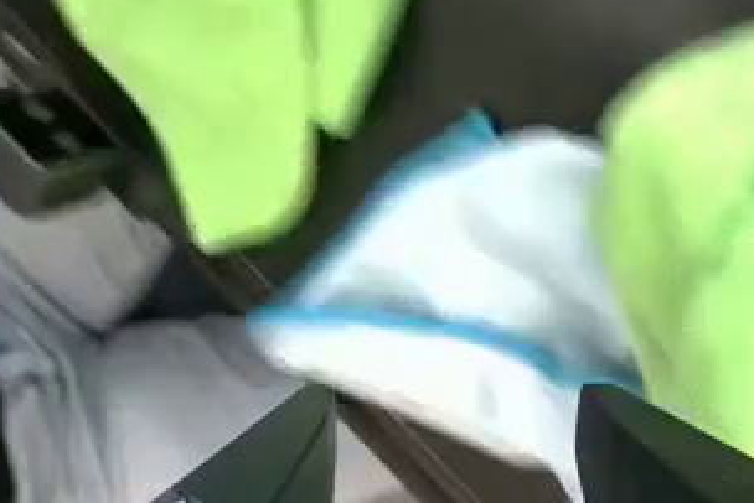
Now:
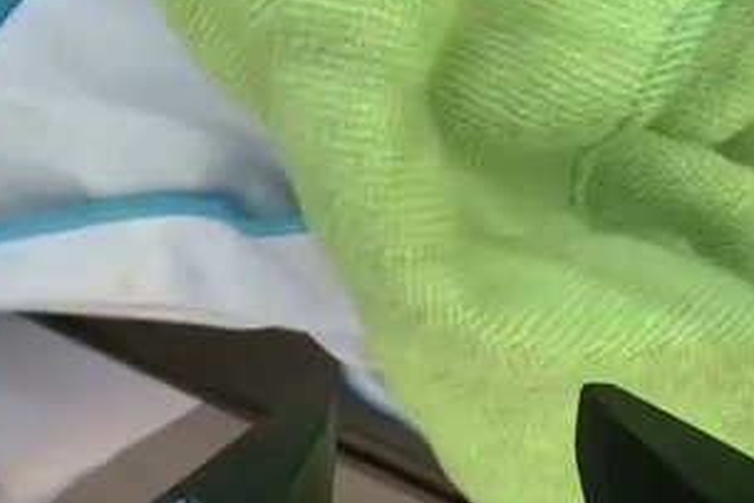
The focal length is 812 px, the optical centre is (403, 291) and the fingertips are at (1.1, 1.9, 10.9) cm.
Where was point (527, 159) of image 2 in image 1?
out of view
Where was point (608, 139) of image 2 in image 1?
out of view
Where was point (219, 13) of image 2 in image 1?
[658, 235]
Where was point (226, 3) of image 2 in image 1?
[673, 232]
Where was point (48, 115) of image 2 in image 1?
[430, 247]
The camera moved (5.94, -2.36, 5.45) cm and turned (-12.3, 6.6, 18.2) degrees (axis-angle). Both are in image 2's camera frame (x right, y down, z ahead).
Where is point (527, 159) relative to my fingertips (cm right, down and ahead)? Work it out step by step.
Same point in image 1: out of view, so can't triangulate
Depth: about 15.3 cm
Right of the camera = (x - centre x) * depth / focal length = (527 - 403) * 15.3 / 812 = 2.3 cm
Down from the camera = (y - centre y) * depth / focal length = (159 - 291) * 15.3 / 812 = -2.5 cm
Offset = (right, down, depth) - fingertips = (2.3, -2.5, 15.3) - (1.1, 1.9, 10.9) = (1.2, -4.4, 4.4) cm
Between the fingers? no
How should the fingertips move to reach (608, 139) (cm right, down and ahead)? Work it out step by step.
Same point in image 1: out of view, so can't triangulate
Depth: about 15.8 cm
Right of the camera = (x - centre x) * depth / focal length = (608 - 403) * 15.8 / 812 = 4.0 cm
Down from the camera = (y - centre y) * depth / focal length = (139 - 291) * 15.8 / 812 = -3.0 cm
Offset = (right, down, depth) - fingertips = (4.0, -3.0, 15.8) - (1.1, 1.9, 10.9) = (2.9, -4.9, 4.9) cm
Between the fingers? no
